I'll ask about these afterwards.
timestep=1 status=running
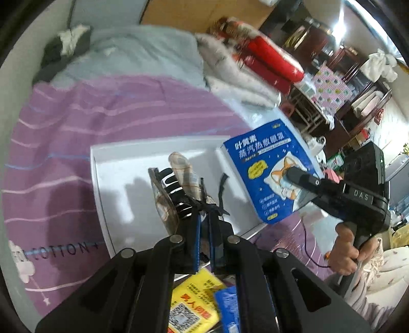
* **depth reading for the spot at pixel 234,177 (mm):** 315
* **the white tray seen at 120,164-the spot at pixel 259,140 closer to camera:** spot at pixel 259,140
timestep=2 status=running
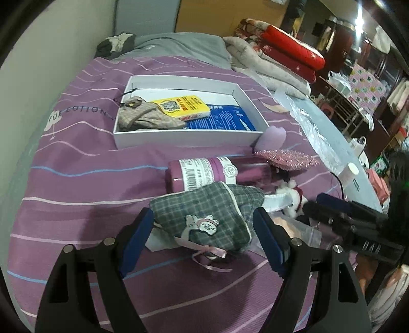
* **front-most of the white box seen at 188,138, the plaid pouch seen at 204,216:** plaid pouch
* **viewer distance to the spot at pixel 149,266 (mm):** 115
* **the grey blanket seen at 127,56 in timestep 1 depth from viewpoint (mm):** 377
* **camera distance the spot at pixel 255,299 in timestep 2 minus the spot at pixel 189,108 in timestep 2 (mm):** -166
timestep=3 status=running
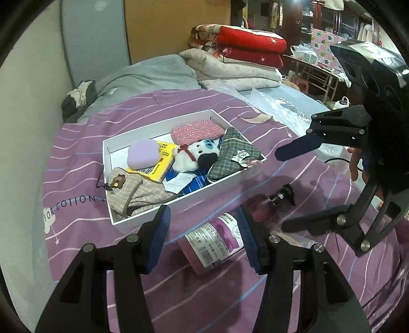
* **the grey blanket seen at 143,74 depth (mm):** 631
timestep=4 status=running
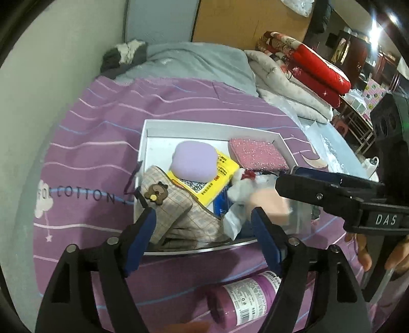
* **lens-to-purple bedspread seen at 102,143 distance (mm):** 191
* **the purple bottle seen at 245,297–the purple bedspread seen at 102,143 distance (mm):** 257
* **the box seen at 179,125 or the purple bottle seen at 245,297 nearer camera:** purple bottle
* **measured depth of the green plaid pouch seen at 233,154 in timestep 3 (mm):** 242
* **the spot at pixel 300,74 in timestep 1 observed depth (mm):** 639
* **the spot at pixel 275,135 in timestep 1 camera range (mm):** 179
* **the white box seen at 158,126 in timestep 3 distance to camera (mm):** 322
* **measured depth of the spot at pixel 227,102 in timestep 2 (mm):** 352
